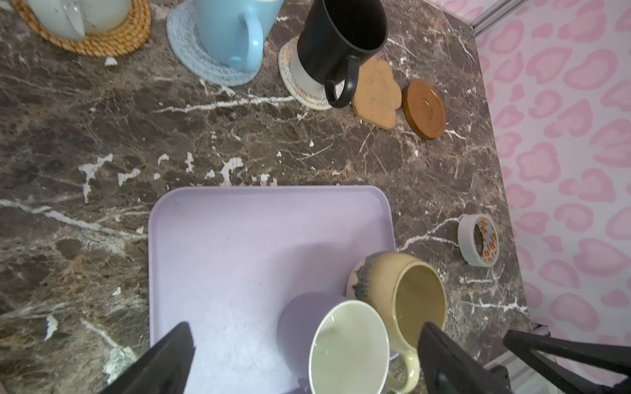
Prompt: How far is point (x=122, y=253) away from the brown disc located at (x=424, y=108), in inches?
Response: 19.6

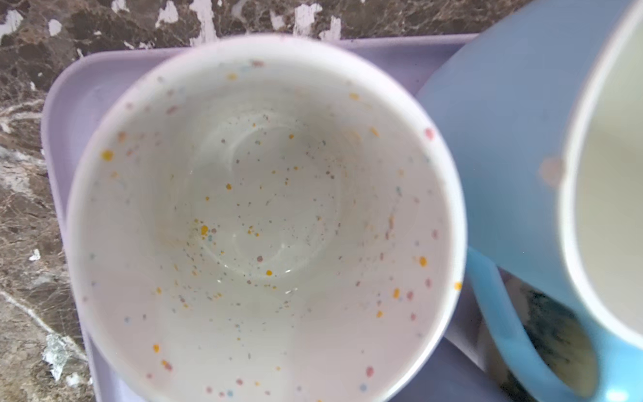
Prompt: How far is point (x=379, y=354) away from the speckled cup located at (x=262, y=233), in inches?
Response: 3.2

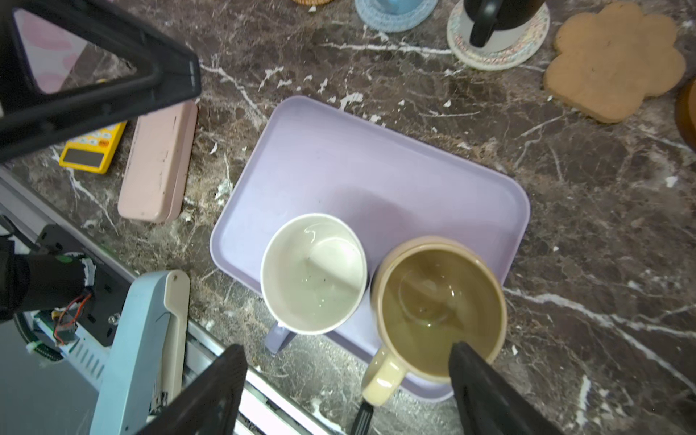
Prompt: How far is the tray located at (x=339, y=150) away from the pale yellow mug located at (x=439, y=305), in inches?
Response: 7.6

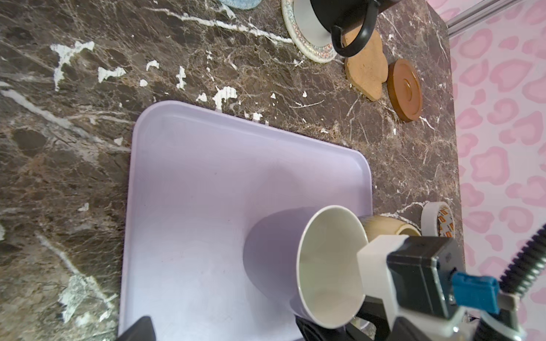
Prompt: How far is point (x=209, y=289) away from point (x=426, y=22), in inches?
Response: 27.7

